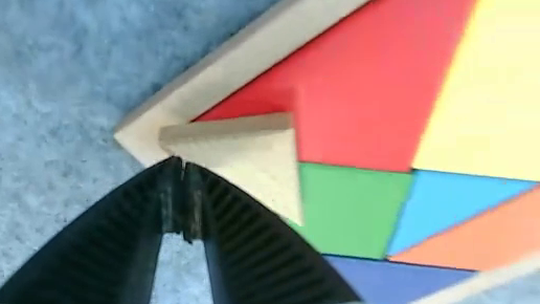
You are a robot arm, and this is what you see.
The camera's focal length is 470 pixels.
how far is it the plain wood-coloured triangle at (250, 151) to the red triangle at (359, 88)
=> The Euclidean distance from the plain wood-coloured triangle at (250, 151) to the red triangle at (359, 88) measures 3.2 centimeters.
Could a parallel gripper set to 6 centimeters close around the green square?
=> yes
